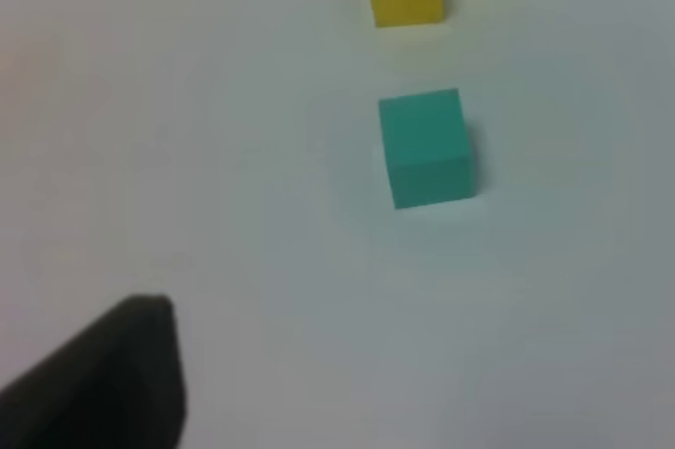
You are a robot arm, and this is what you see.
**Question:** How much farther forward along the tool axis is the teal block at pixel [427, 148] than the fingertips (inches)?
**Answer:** 9.8 inches

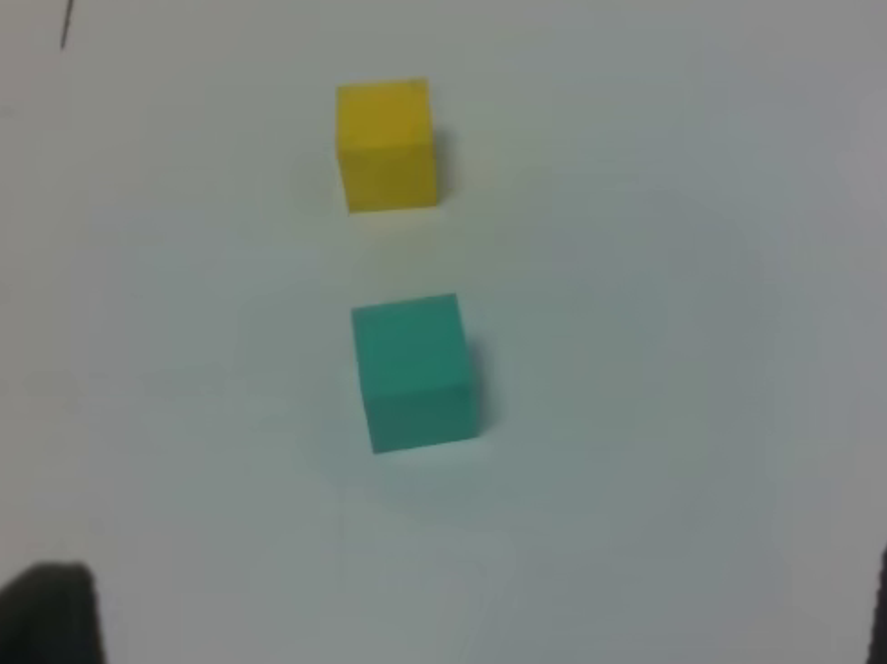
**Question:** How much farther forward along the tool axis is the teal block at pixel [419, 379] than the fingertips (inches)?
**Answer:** 9.8 inches

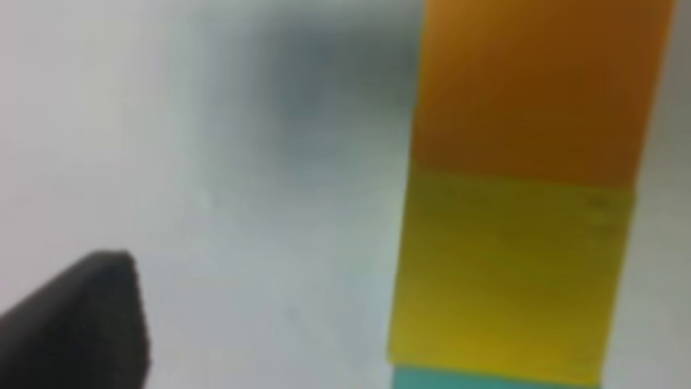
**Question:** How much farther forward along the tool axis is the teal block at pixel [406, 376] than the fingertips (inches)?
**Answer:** 0.5 inches

